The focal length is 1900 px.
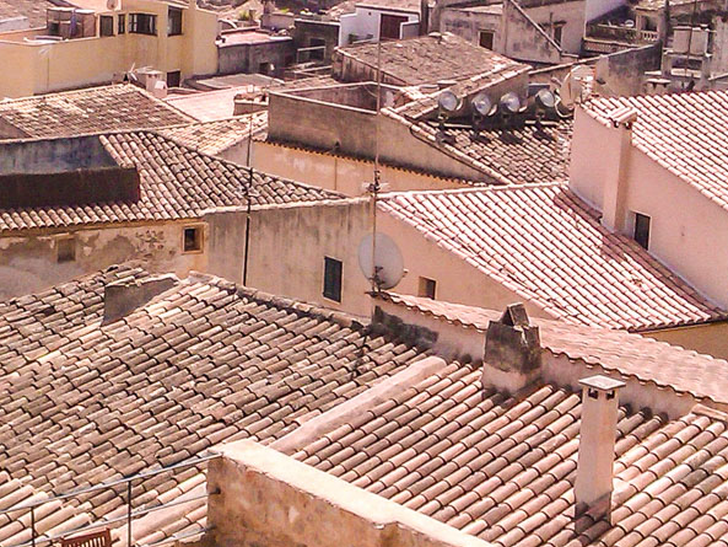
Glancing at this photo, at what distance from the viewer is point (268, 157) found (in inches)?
1188

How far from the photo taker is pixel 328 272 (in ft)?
79.1

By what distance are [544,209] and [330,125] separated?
889cm

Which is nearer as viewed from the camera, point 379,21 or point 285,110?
point 285,110

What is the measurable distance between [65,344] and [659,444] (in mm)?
5543

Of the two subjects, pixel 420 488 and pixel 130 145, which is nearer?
pixel 420 488

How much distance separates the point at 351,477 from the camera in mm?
11684

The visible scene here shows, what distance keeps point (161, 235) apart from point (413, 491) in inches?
546

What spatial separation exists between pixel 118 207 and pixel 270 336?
10810 mm

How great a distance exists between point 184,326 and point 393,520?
6632 mm

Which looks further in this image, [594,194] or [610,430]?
[594,194]

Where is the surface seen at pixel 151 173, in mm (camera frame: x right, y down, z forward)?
(-2954, -1390, 26398)

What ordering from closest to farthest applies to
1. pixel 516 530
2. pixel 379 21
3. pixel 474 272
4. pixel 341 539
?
pixel 341 539, pixel 516 530, pixel 474 272, pixel 379 21

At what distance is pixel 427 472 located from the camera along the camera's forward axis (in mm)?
11619

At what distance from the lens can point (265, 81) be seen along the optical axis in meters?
53.8

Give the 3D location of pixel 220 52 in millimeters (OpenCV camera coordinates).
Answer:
(-4201, -6470, 55669)

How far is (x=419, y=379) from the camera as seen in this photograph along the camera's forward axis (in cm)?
1301

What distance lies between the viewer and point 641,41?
5558 centimetres

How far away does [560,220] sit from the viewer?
21.1 meters

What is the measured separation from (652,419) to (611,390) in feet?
5.29

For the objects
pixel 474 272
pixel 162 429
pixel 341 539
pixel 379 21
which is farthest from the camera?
pixel 379 21

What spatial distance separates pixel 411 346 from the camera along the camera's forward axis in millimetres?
13900

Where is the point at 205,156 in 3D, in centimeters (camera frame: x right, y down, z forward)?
(-227, -167, 2722)
